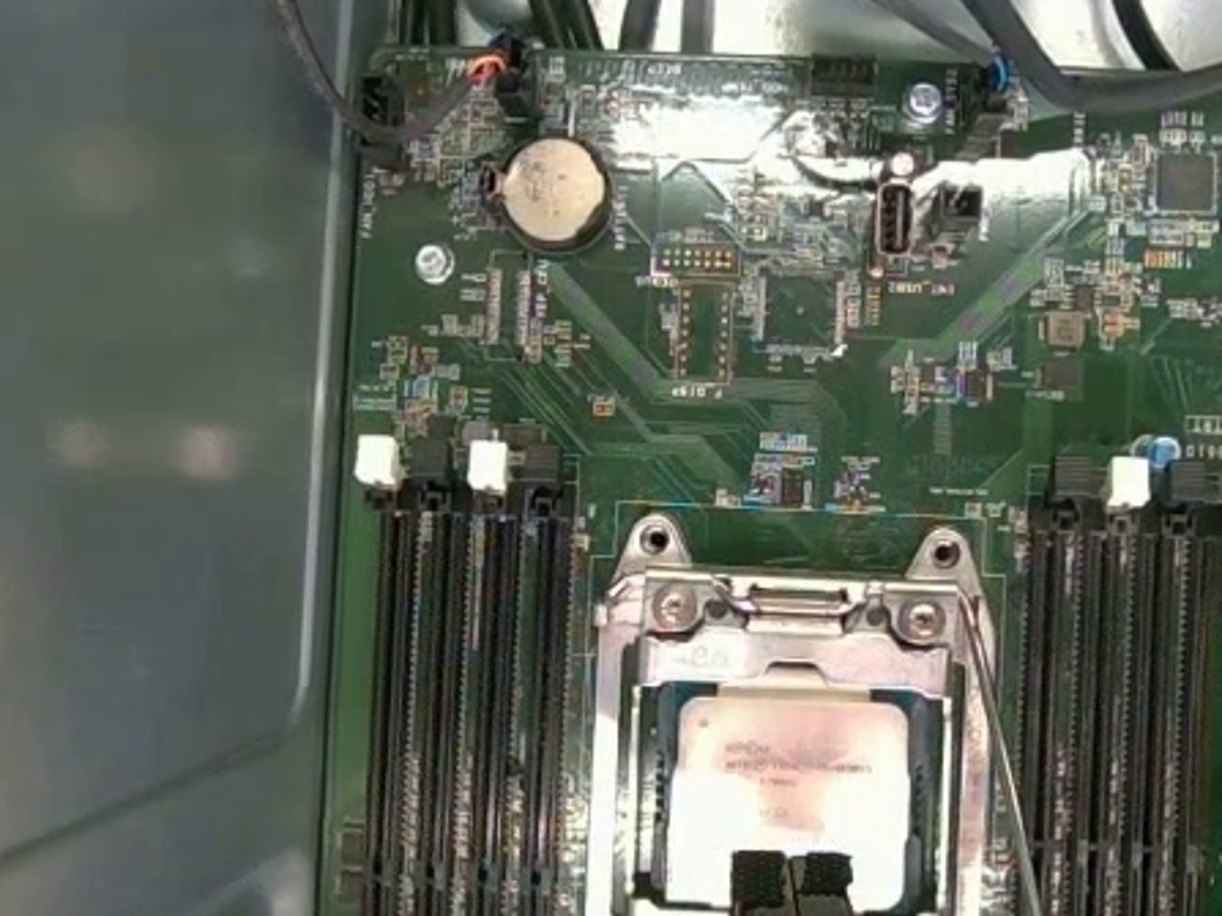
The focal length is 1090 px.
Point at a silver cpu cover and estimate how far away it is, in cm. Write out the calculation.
Pixel: (783, 712)
Edge pixels: (594, 754), (987, 769)
Size in the image = sqrt((987 - 594)**2 + (769 - 754)**2) = 393 px
True size ~ 7.5 cm
Distance = focal length * true size / size in the image = 1090 * 7.5 / 393 = 20.8 cm
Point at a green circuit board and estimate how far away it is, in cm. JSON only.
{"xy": [1220, 277], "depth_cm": 20.9}
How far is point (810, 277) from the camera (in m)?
0.212
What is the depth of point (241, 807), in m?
0.184
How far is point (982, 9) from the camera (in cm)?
17.6
